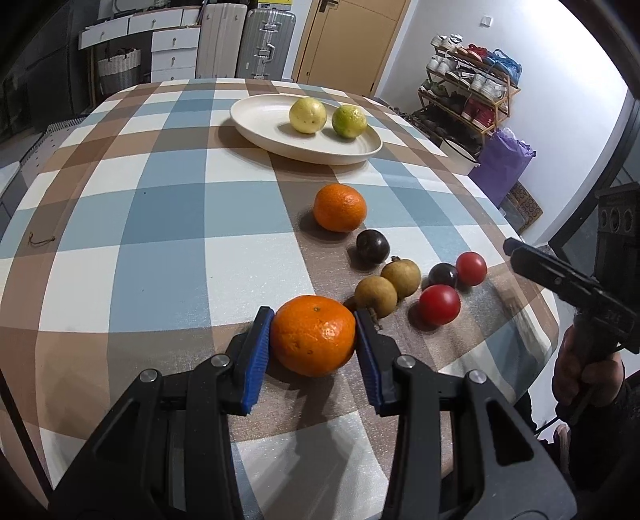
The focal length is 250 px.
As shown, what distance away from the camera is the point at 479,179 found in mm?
1170

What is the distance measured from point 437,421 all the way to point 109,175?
0.959 feet

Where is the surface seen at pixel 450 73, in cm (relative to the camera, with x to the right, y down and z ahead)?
(88.9, -114.9, 110.5)

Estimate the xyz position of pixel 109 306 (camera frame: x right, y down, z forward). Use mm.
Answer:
(-123, 34, 107)

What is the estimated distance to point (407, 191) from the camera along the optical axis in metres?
0.28

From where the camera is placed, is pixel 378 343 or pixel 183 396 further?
pixel 378 343

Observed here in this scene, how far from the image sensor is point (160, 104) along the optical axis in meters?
0.29

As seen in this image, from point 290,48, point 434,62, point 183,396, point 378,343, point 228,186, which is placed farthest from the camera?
point 290,48

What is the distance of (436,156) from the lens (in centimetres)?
41.4

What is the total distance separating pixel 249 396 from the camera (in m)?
0.07

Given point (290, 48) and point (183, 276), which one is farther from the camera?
point (290, 48)

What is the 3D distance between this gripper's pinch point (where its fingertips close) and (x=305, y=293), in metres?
0.03

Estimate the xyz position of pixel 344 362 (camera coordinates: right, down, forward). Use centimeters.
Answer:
(1.4, 5.0, 10.2)

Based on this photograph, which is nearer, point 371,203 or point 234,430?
point 234,430

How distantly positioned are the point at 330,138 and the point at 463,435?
0.33m

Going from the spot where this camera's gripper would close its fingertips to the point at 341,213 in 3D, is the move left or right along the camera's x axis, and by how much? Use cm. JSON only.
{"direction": "right", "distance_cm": 2.0}

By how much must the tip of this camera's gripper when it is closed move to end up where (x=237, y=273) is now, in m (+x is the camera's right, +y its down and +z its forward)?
(-0.047, -0.020, 0.019)

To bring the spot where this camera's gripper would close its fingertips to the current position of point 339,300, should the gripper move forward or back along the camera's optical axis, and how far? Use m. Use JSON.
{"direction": "forward", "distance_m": 0.026}

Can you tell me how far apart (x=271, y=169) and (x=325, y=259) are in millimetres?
113

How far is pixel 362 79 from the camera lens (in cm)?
212.1

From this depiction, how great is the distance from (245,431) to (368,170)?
282 mm

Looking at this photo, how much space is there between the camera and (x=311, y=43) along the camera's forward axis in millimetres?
1680

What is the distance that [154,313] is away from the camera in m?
0.12

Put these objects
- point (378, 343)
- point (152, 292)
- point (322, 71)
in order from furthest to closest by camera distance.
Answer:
point (322, 71) > point (152, 292) > point (378, 343)

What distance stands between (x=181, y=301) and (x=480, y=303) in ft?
0.80

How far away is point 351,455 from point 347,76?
276.2cm

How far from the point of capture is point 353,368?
5.05 inches
